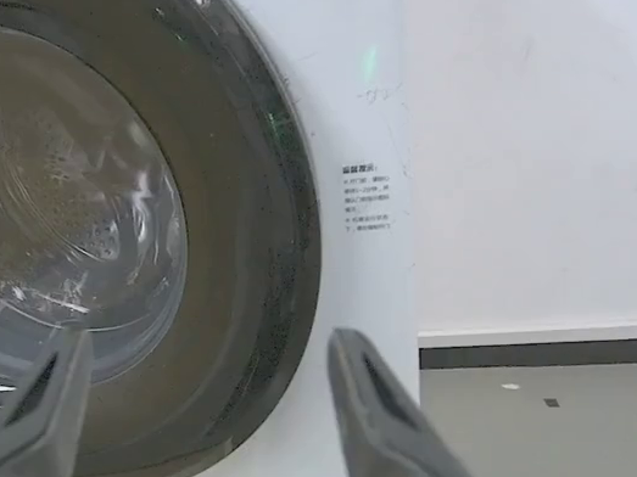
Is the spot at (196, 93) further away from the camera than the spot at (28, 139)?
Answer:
no
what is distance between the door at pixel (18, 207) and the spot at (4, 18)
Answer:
about 16.3 centimetres
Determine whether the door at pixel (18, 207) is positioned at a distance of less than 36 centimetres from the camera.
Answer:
no
